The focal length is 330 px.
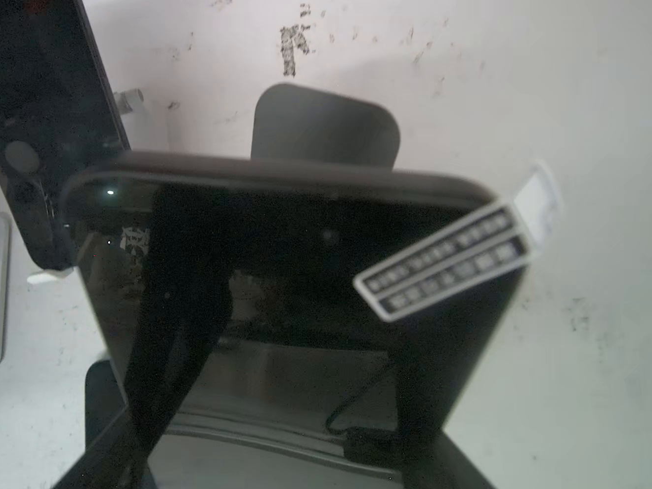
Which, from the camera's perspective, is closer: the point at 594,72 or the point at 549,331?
the point at 549,331

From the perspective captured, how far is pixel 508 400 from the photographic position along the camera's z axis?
20.6 centimetres

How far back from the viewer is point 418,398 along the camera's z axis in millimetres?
69

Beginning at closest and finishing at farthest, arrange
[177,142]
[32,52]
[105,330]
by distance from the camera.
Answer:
[105,330]
[32,52]
[177,142]

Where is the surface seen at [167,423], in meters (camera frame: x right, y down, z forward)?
(-0.038, 0.040, 0.076)

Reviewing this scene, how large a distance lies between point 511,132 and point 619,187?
6.7 cm

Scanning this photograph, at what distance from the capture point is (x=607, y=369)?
21.0cm

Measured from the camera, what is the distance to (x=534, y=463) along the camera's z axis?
0.200 metres

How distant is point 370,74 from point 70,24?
0.194 m

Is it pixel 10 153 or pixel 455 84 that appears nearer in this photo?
pixel 10 153

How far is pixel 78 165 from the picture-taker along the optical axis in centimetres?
15.4

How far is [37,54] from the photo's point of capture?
13.6 centimetres

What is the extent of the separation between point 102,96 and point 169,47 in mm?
150

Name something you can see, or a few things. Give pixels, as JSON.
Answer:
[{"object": "empty dark phone stand", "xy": [326, 126]}, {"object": "black phone", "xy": [294, 235]}]

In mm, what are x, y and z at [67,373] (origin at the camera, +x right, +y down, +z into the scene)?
(-175, 82, 205)

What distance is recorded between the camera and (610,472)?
200 mm

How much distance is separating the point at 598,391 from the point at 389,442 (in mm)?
186

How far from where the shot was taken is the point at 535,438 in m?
0.202
